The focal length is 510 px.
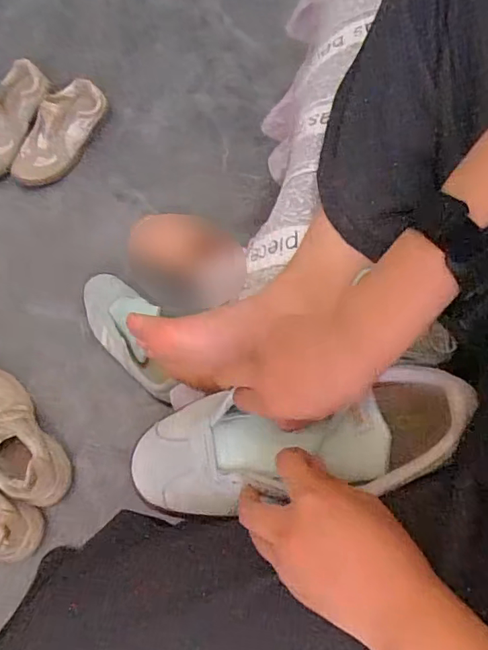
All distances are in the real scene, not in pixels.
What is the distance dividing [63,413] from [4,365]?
12.8cm

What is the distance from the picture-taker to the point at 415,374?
0.366 metres

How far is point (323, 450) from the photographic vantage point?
1.161 ft

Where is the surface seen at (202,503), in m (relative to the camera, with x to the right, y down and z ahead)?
(-0.031, 0.133, 0.383)

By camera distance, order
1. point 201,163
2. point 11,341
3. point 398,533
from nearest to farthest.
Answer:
point 398,533 < point 11,341 < point 201,163

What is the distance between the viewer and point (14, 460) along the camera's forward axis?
74.8 cm

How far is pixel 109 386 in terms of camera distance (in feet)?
2.863

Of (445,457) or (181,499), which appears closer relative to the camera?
(445,457)

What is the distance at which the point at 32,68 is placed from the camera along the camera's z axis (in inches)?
35.74

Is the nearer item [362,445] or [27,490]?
[362,445]

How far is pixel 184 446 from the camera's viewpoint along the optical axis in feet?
1.281

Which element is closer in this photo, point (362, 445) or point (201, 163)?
point (362, 445)

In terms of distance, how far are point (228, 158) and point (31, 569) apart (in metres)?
0.806

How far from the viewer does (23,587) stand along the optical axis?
2.621 feet

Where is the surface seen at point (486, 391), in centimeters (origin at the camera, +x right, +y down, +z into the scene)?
(15.3, 4.2, 32.8)

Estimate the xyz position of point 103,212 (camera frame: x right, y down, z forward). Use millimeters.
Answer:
(-262, -209, 951)

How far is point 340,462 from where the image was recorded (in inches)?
13.77

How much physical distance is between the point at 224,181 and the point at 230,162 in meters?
0.041

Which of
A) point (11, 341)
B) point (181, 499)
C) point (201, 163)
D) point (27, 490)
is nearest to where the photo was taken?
point (181, 499)

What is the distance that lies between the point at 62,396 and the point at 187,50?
2.382 feet

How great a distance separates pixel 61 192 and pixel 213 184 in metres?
0.285

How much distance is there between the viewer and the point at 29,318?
2.892 feet

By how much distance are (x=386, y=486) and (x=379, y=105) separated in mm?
316
